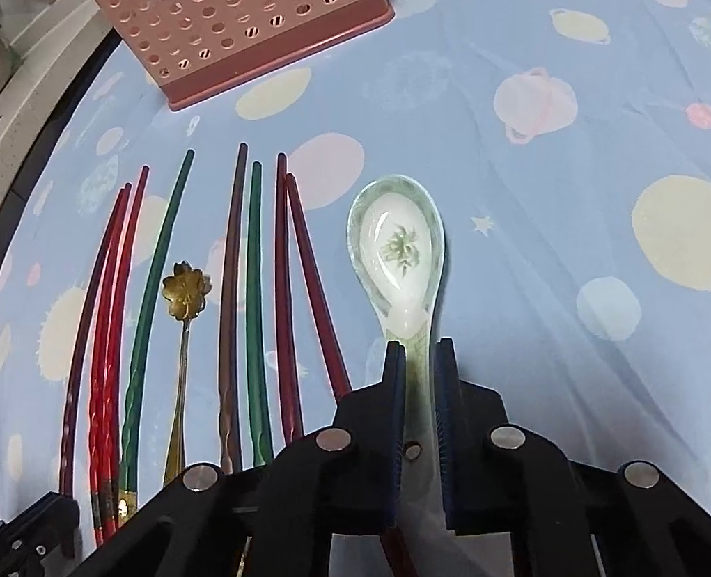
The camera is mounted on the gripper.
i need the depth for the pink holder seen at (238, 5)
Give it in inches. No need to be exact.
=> 9
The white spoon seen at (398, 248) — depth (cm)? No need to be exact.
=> 17
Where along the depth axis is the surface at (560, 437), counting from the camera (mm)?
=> 122
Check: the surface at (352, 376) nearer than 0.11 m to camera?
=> No
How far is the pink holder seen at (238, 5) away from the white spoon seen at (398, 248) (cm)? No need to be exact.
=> 20
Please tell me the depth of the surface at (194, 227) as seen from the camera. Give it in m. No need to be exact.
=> 0.22
